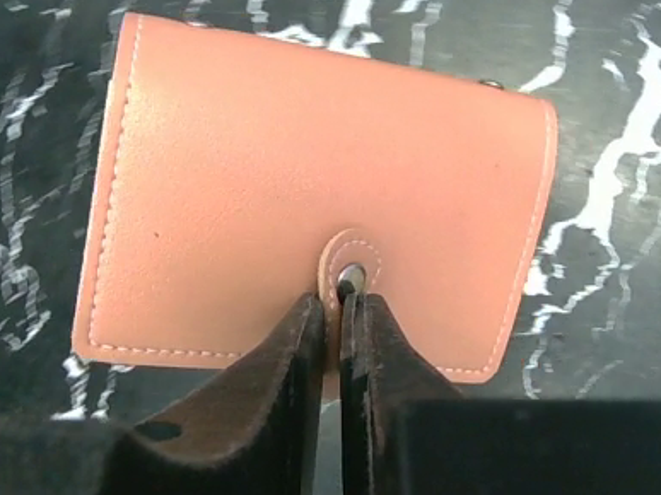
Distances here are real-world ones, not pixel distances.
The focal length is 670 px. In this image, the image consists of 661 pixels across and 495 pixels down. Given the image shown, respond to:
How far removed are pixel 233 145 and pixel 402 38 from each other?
0.346ft

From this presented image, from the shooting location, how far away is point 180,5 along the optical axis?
0.234m

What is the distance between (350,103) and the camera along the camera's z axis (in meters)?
0.146

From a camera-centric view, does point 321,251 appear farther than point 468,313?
No

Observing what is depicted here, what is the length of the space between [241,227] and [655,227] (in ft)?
0.469

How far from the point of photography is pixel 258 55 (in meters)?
0.141

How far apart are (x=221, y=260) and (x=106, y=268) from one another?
2.3 centimetres

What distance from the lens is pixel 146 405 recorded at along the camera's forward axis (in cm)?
25.3

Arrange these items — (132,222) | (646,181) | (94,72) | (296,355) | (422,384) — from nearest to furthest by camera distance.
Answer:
(422,384)
(296,355)
(132,222)
(646,181)
(94,72)

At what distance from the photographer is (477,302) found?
0.169 metres

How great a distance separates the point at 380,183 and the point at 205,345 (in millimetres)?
52

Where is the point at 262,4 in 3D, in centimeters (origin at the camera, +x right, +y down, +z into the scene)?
(-2.3, -8.3, 22.9)

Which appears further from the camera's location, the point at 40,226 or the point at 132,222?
the point at 40,226

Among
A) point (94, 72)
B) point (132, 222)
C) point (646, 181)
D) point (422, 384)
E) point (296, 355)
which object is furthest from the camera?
point (94, 72)

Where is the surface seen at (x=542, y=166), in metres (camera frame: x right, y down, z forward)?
(0.053, -0.020, 0.164)

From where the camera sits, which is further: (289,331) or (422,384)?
(289,331)

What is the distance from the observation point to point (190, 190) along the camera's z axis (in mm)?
138

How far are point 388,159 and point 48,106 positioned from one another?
15.4cm

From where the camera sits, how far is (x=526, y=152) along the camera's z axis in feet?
0.534

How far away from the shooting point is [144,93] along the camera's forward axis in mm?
134

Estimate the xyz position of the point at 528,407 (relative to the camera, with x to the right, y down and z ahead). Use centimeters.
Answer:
(1.1, 0.9, 3.6)

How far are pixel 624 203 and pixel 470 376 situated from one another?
9.1cm

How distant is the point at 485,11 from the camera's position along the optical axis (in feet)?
0.706
